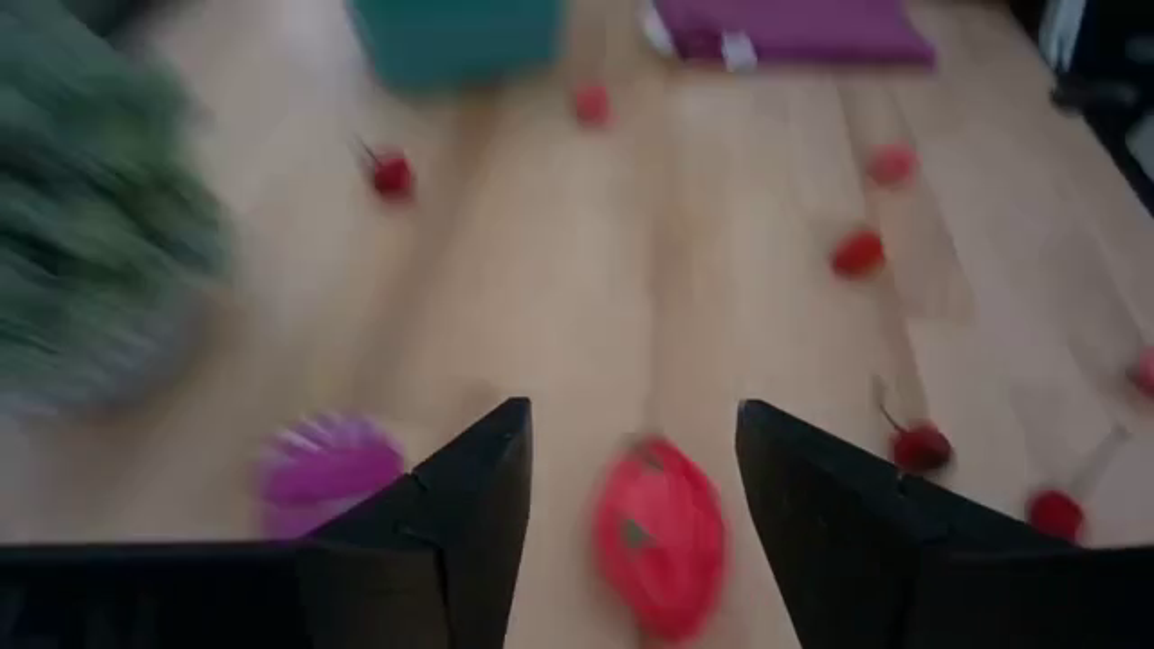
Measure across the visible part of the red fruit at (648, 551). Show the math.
Physical span ~ 4.9 cm
Endpoints: (606, 583), (718, 501)
Apparent span = sqrt((718 - 606)**2 + (583 - 501)**2) = 139 px
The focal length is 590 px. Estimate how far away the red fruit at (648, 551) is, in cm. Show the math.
Depth = focal length * physical span / apparent span = 590 * 4.9 / 139 = 20.8 cm
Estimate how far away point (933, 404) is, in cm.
28.5
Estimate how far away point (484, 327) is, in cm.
28.9
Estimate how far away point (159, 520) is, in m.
0.223
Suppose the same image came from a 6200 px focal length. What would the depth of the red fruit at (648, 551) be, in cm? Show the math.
Depth = focal length * physical span / apparent span = 6200 * 4.9 / 139 = 218.6 cm
